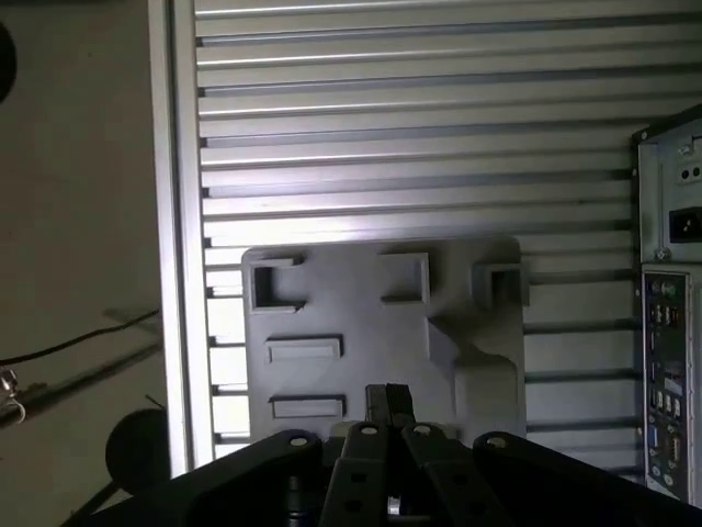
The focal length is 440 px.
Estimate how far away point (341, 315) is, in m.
0.336
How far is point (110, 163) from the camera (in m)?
1.163
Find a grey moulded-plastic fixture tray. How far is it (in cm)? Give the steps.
Location: (344, 317)
Opposite edges: (247, 349), (522, 337)
Size in the image = sqrt((522 - 247)^2 + (349 - 337)^2) = 275 px
Physical size: about 21.5 cm
Distance = focal length * physical size / size in the image = 440 * 21.5 / 275 = 34.4 cm
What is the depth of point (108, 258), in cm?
116.9
